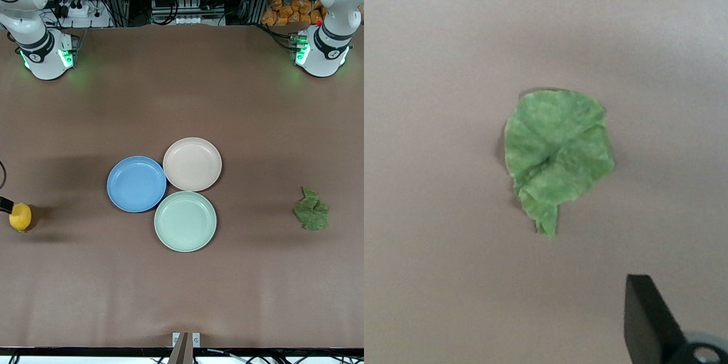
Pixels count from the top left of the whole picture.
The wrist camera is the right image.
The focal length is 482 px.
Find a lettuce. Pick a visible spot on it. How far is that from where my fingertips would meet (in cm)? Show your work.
Where the fingertips would meet: pixel (485, 298), depth ≈ 16.4 cm
Lettuce: pixel (556, 155), depth ≈ 46.6 cm
Forward = object depth - fingertip depth = 46.6 - 16.4 = 30.2 cm
Right of the fingertips ≈ 5.0 cm
Down from the fingertips ≈ -2.5 cm
Distance = sqrt(forward^2 + right^2 + down^2) = sqrt(30.2^2 + 5.0^2 + (-2.5)^2) = 30.7 cm
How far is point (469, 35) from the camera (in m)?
0.443
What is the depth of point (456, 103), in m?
0.458
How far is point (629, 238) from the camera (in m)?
0.504
